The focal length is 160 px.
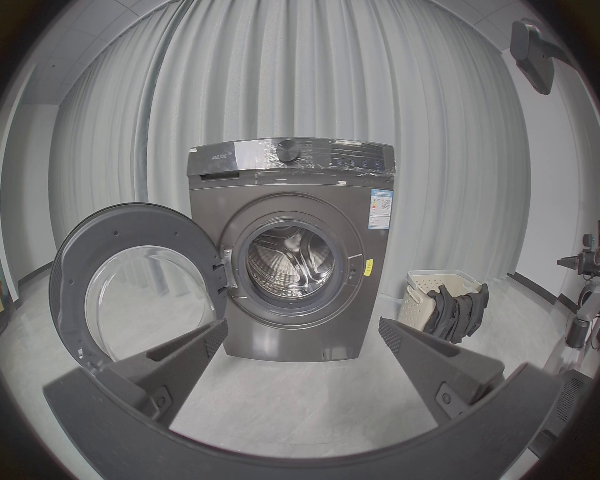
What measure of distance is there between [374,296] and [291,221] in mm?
372

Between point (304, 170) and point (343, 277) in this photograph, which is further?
point (343, 277)

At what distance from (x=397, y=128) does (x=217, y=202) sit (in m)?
0.990

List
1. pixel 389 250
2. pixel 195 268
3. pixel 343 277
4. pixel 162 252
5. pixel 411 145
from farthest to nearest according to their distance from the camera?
pixel 389 250 → pixel 411 145 → pixel 343 277 → pixel 195 268 → pixel 162 252

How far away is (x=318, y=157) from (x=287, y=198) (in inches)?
5.38

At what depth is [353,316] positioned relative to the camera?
0.527 m

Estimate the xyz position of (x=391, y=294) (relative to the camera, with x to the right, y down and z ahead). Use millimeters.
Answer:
(655, 393, 1039)

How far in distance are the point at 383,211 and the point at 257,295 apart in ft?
1.553

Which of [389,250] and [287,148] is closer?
[287,148]

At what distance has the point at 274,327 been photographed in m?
0.539

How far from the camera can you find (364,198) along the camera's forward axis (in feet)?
1.362

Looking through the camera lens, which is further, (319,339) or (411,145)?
(411,145)

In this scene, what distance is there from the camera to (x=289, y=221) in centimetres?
43.9

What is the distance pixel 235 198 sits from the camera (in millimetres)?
420

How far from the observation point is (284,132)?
2.515 ft

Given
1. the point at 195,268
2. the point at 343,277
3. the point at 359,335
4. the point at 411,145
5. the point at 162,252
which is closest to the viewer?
the point at 162,252

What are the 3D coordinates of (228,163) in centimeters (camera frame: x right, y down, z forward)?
(-18.7, -20.0, 38.5)

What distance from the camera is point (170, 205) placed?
0.829m

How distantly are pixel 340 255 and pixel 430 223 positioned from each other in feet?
2.721

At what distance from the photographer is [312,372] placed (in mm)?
565

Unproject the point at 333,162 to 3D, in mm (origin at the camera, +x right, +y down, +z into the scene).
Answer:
(86, -194, 384)

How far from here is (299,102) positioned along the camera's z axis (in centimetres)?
75.8

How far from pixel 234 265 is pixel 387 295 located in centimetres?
107.7
